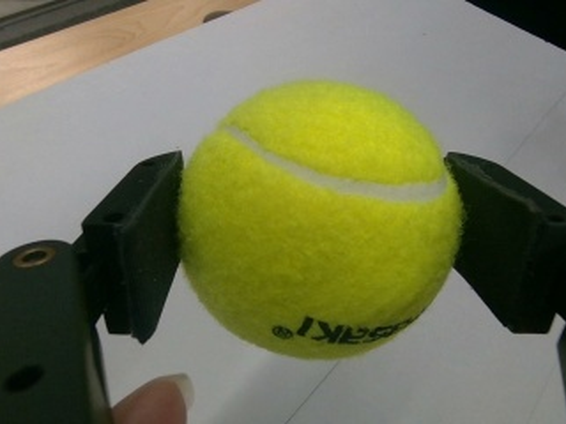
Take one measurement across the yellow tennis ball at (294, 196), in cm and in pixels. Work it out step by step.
Physical size: about 6.5 cm
Edge pixels: (220, 122), (416, 318)
Size in the image = sqrt((416 - 220)^2 + (318 - 122)^2) = 277 px
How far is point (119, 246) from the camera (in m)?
0.07
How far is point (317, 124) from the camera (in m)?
0.08
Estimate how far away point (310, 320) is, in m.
0.08
